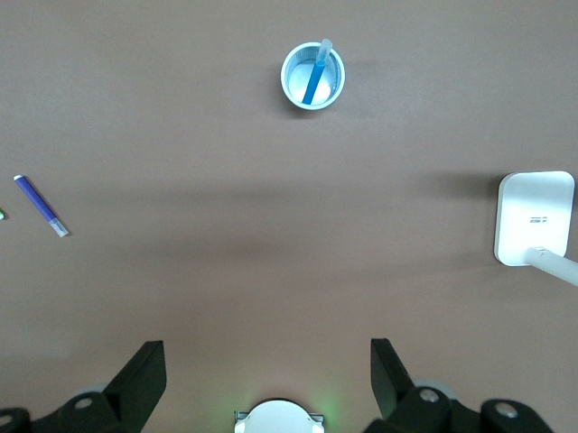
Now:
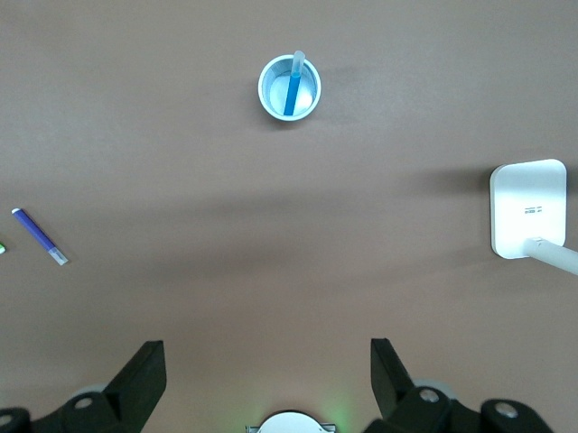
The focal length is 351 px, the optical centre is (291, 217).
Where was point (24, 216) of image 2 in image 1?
[27, 183]
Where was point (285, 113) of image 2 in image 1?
[304, 101]
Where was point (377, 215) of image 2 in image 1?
[385, 212]
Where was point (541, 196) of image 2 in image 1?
[547, 206]
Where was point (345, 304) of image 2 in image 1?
[345, 298]
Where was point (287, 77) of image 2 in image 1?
[310, 65]
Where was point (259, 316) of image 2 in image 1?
[258, 303]
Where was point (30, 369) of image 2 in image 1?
[20, 339]
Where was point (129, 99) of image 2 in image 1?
[145, 73]
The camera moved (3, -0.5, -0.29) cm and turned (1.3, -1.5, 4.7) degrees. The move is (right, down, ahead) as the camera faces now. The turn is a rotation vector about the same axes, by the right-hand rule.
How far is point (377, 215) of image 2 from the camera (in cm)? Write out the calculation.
Match in image 1: (385, 212)
Lens distortion: small
Corrected for the turn = (385, 212) rotated by (-1.3, 1.5, -4.7) degrees = (394, 212)
Shift in x = 394 - 377 = 17 px
Pixels from centre = 394 - 291 = 103 px
Depth = (focal length * move right - pixels from centre * move ahead) / shift = (351 * 3 - 103 * (-0.29)) / 17 = (1053 - (-29.87)) / 17 = 1082.87 / 17 = 63.7 cm
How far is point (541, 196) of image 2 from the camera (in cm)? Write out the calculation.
Match in image 1: (547, 206)
Lens distortion: small
Corrected for the turn = (547, 206) rotated by (-1.3, 1.5, -4.7) degrees = (560, 192)
Shift in x = 560 - 541 = 19 px
Pixels from centre = 560 - 291 = 269 px
Depth = (focal length * move right - pixels from centre * move ahead) / shift = (351 * 3 - 269 * (-0.29)) / 19 = (1053 - (-78.01)) / 19 = 1131.01 / 19 = 59.5 cm
